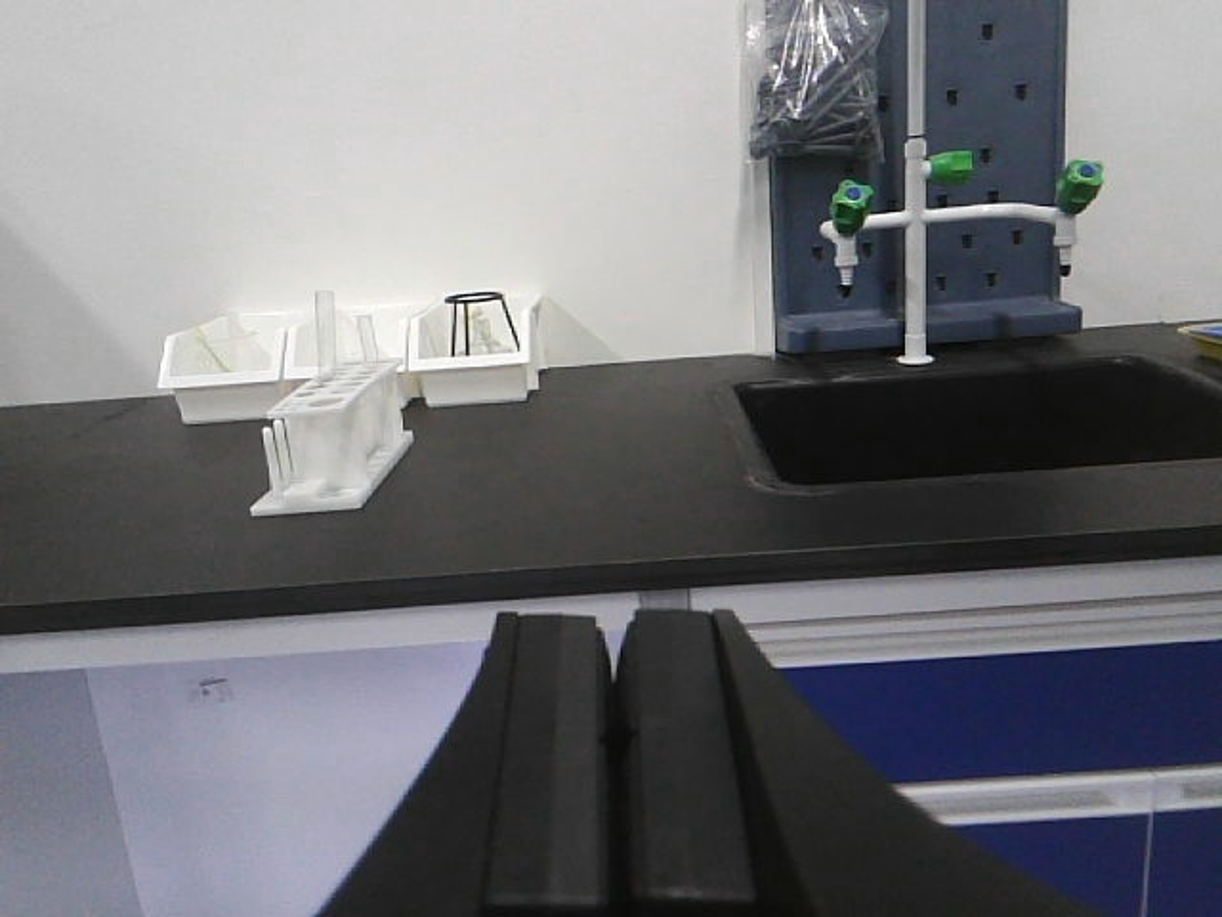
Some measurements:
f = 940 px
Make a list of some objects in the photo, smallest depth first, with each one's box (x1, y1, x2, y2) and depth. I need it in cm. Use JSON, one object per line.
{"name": "white plastic rack", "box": [250, 361, 414, 516], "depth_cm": 88.2}
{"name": "white lab faucet", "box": [819, 0, 1104, 365], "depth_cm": 100.2}
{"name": "black sink", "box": [735, 357, 1222, 491], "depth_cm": 120.7}
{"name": "white plastic tray", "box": [407, 294, 546, 407], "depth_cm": 121.8}
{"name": "clear plastic bag", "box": [747, 0, 888, 159], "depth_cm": 124.7}
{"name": "black wire stand", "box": [445, 290, 521, 357], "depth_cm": 125.2}
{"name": "blue pegboard", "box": [771, 0, 1081, 353], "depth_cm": 129.2}
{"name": "white plastic tray", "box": [158, 313, 294, 424], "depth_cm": 130.2}
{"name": "white plastic tray", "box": [284, 302, 424, 407], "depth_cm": 141.7}

